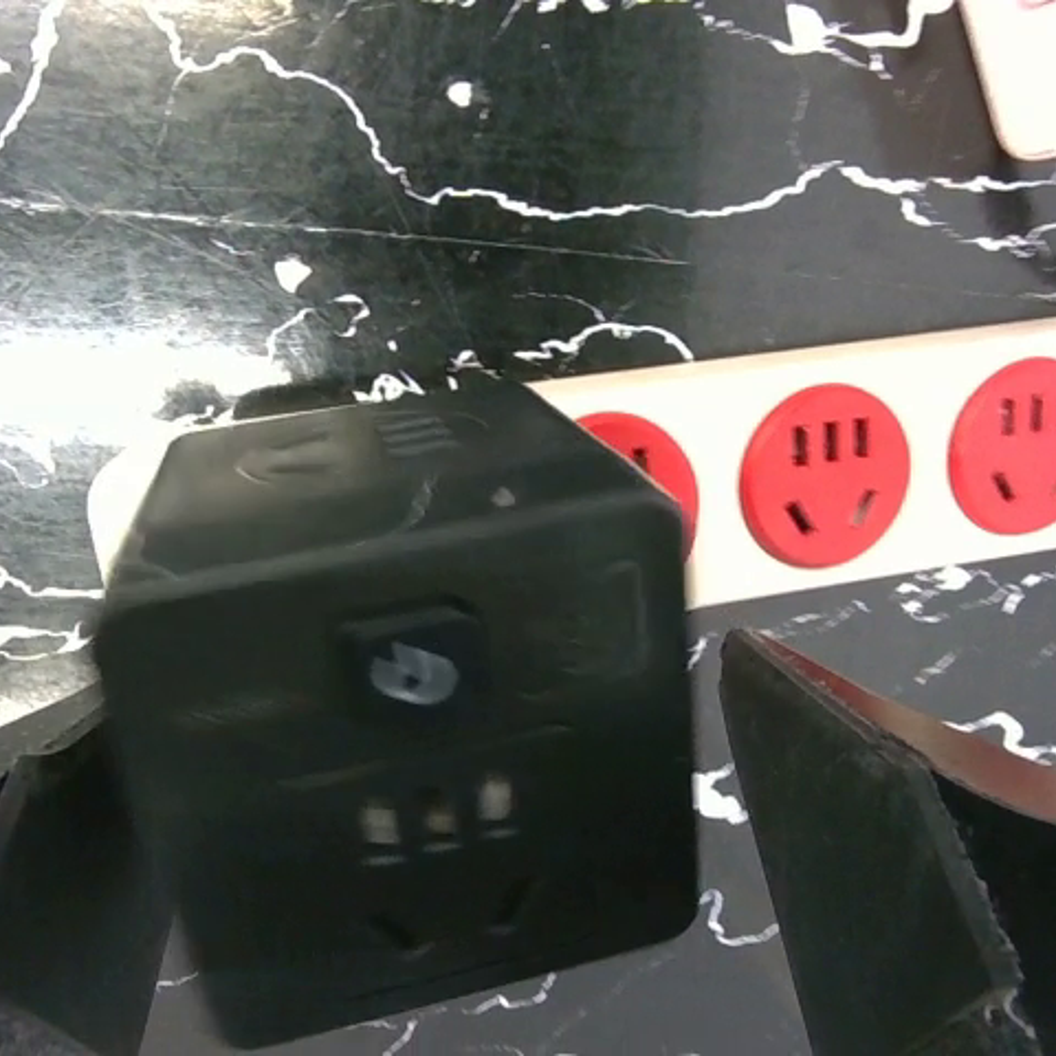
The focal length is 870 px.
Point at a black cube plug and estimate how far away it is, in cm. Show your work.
Pixel: (390, 647)
Opposite edges: (118, 761), (685, 643)
Apparent size = √((685 − 118)² + (761 − 643)²) = 579 px
Real size ≈ 5.8 cm
Distance = focal length × real size ÷ apparent size = 870 × 5.8 ÷ 579 = 8.7 cm
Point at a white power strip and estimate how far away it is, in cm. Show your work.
Pixel: (713, 405)
Opposite edges: (854, 345), (882, 574)
Apparent size = √((882 − 854)² + (574 − 345)²) = 231 px
Real size ≈ 4.7 cm
Distance = focal length × real size ÷ apparent size = 870 × 4.7 ÷ 231 = 17.7 cm
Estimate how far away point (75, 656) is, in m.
0.184
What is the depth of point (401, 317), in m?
0.178
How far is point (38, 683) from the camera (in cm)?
18.4
